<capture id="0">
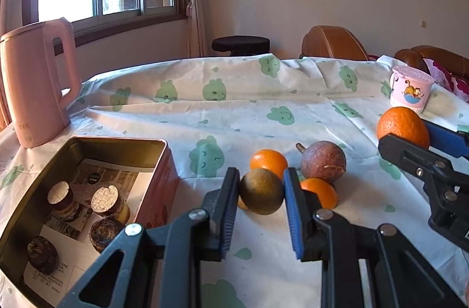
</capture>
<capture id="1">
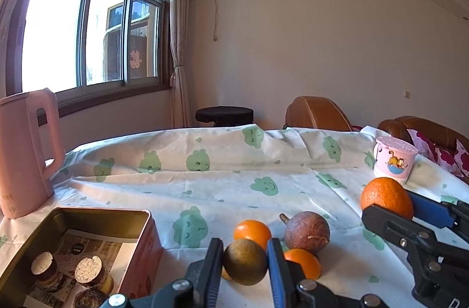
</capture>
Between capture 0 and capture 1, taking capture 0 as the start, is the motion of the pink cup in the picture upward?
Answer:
No
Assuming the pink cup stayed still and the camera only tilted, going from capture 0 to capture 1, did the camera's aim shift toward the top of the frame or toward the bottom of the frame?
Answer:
Toward the top of the frame
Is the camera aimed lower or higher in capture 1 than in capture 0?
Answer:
Higher
